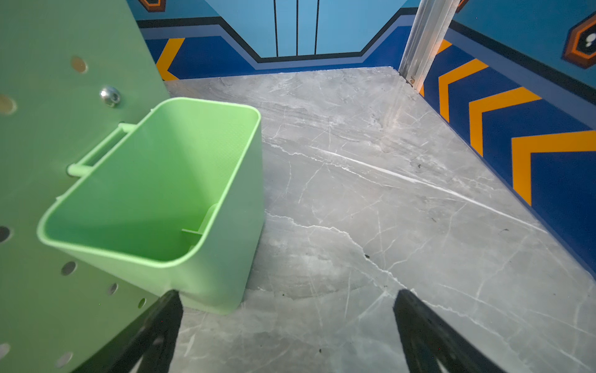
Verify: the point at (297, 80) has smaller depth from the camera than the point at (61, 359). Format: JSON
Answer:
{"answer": false}
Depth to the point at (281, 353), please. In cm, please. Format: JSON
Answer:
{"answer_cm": 13.9}
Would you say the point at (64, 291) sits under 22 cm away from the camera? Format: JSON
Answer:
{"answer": true}
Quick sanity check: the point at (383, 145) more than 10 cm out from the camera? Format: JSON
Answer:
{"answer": true}
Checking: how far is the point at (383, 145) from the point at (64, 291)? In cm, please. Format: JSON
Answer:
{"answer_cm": 28.8}
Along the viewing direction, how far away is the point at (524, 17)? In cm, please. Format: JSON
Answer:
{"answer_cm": 25.2}
